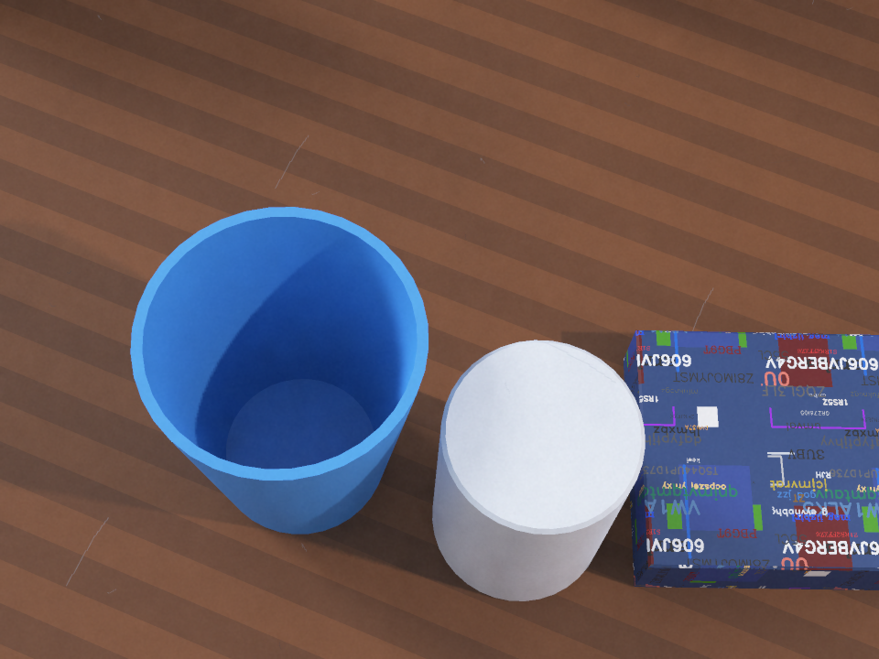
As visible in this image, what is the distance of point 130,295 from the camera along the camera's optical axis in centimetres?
46.8

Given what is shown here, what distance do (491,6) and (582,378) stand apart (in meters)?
0.200

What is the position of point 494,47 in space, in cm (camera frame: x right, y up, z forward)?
(2.0, 10.4, 51.2)

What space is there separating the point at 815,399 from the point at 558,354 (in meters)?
0.104

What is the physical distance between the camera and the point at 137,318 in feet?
1.184

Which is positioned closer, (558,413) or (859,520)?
(558,413)

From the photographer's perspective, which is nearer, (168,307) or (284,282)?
(168,307)

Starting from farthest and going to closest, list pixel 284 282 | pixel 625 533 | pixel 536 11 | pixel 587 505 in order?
pixel 536 11, pixel 625 533, pixel 284 282, pixel 587 505

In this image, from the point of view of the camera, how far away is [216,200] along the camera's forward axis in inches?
19.02

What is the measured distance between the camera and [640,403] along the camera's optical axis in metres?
0.430

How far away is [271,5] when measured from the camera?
516mm

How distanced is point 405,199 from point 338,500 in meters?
0.133

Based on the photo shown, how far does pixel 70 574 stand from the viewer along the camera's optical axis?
43.0cm

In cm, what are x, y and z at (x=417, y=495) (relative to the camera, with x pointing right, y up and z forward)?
(-0.7, -5.3, 44.4)

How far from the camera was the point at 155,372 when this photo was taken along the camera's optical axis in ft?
1.205

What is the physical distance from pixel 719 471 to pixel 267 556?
142 mm

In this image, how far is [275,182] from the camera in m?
0.487

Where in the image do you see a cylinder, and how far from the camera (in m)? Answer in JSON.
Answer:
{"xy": [533, 467], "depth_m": 0.362}
